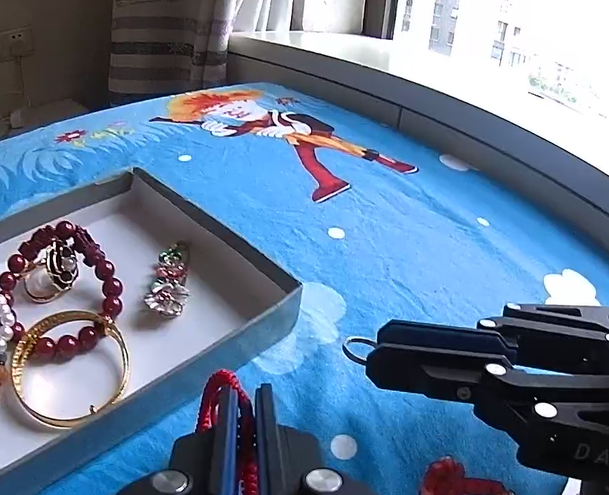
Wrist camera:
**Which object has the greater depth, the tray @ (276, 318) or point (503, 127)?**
Point (503, 127)

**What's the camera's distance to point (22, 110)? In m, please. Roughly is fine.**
0.84 metres

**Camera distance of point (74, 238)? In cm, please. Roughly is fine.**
22 centimetres

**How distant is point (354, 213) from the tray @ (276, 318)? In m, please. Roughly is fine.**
0.16 metres

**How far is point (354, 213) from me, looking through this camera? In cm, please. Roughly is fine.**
34 centimetres

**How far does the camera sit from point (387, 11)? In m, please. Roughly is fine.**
0.91 metres

